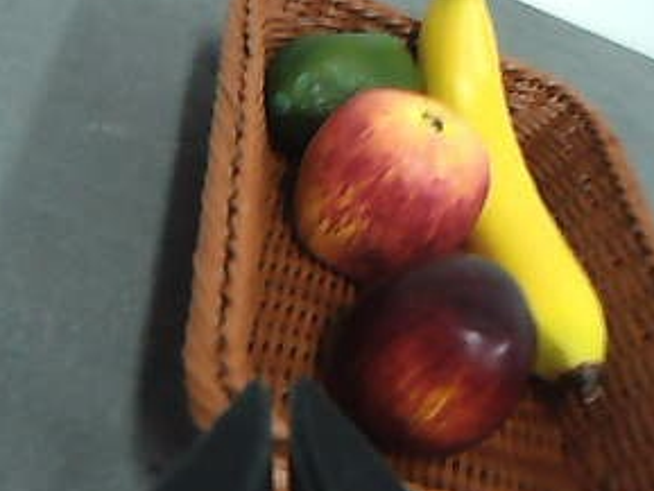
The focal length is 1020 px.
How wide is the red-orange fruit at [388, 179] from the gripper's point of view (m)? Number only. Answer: 0.067
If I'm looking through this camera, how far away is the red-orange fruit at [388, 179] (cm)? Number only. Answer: 36.1
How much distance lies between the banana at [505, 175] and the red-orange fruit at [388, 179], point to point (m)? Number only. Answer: 0.085
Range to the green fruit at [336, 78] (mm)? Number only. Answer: 420
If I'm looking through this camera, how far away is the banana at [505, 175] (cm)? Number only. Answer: 42.6
